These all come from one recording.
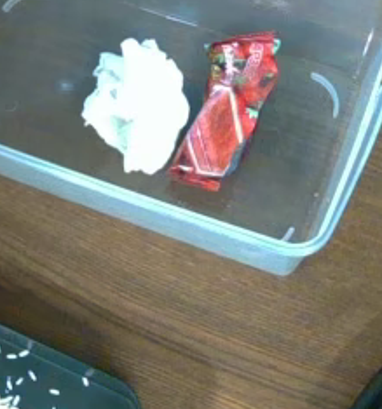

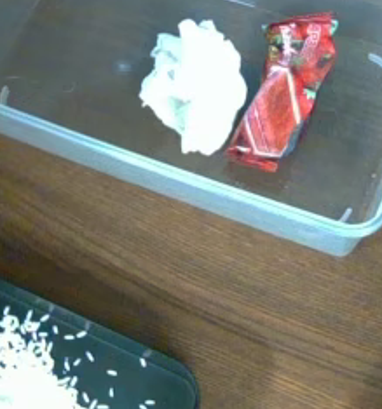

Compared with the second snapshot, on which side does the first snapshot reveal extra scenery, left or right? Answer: Right.
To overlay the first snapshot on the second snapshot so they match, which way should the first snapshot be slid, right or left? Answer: Right.
